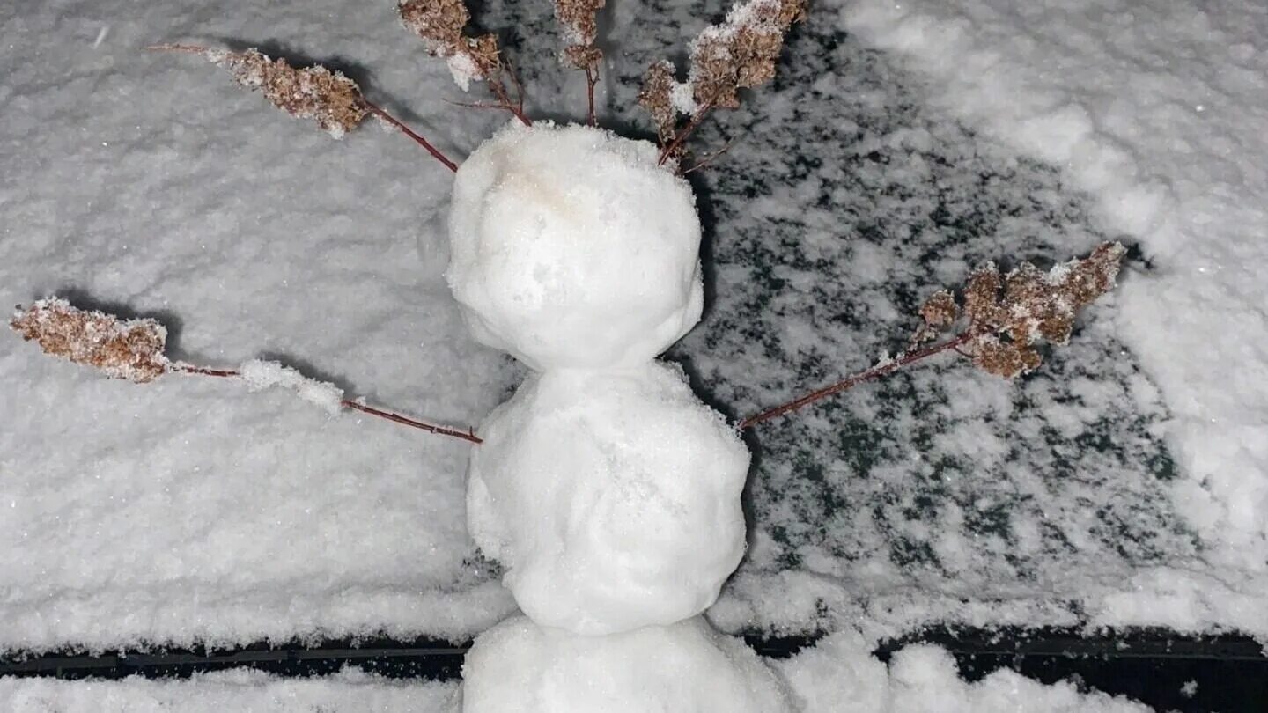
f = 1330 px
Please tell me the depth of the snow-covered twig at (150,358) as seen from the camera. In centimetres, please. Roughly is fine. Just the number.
51
